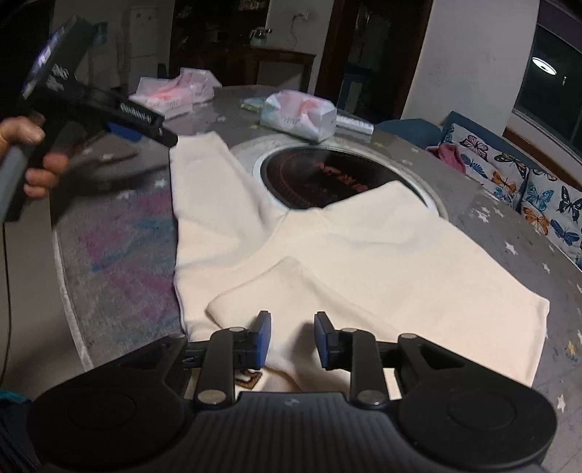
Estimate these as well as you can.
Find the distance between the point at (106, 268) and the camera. 0.184 m
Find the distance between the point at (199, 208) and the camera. 0.250 m
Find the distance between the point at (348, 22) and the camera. 1.835 m
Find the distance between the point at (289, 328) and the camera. 0.153 m
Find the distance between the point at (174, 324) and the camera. 0.163 m
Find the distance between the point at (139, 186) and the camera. 0.274 m
